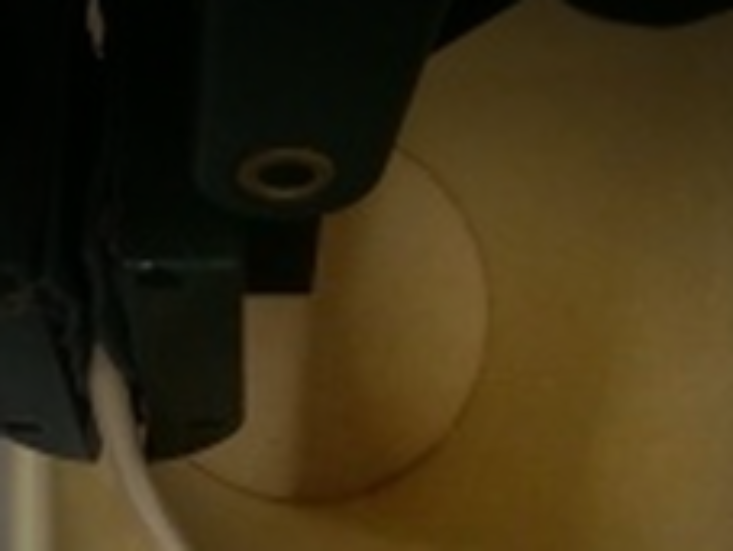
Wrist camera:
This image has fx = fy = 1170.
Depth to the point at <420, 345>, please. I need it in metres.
0.19 meters.
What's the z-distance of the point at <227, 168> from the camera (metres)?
0.07 meters.
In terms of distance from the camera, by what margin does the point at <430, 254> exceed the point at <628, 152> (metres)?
0.04 meters.
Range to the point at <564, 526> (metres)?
0.15 meters.
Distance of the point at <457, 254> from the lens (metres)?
0.19 meters.
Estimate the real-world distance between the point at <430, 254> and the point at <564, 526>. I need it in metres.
0.06 meters.
